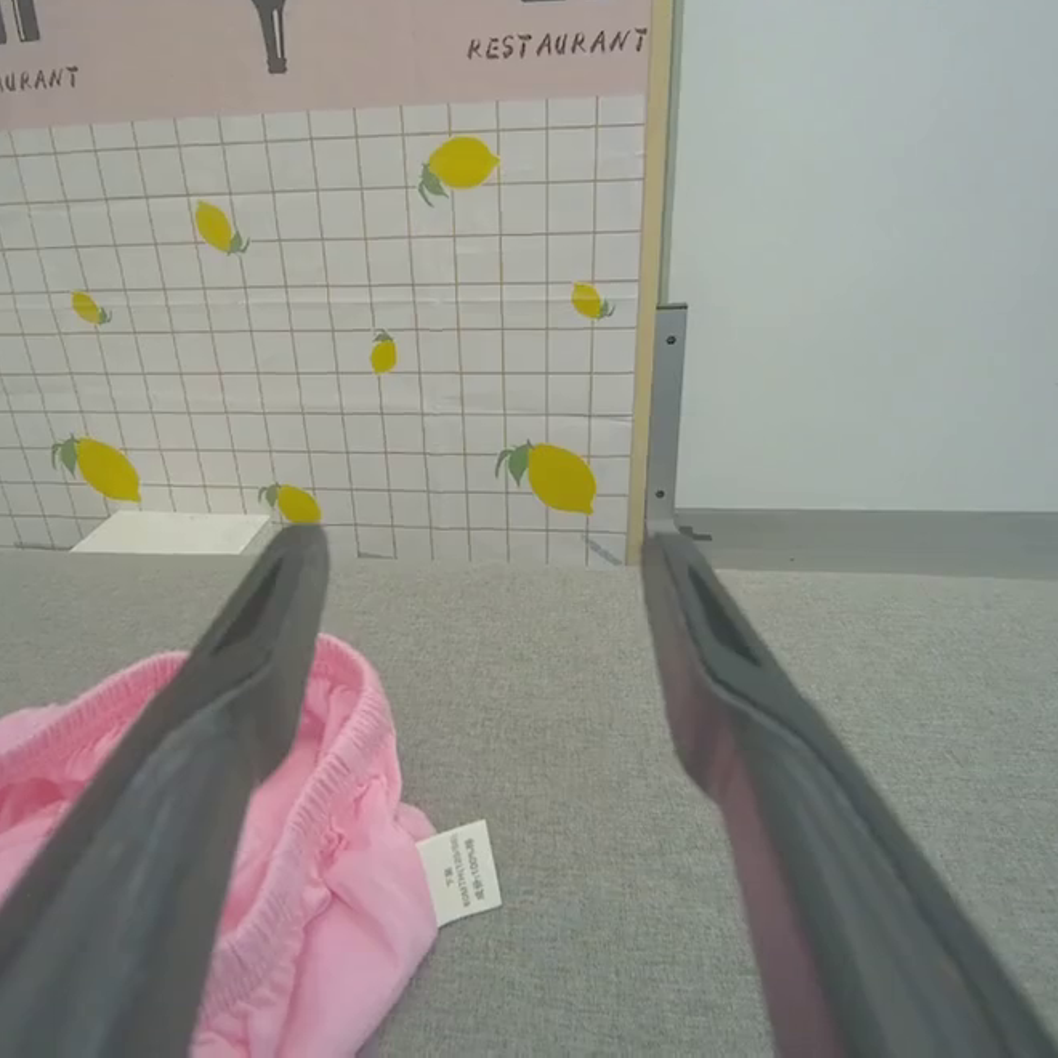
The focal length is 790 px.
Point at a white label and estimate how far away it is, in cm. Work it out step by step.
Location: (459, 863)
Endpoints: (450, 830), (472, 914)
Size in pixels = sqrt((472 - 450)^2 + (914 - 830)^2) = 87 px
Real size ≈ 2.7 cm
Depth = focal length * real size / size in pixels = 790 * 2.7 / 87 = 24.5 cm
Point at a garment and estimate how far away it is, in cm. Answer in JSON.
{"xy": [323, 940], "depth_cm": 21.2}
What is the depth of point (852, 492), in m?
1.058
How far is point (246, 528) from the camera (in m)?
0.979
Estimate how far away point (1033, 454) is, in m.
1.004
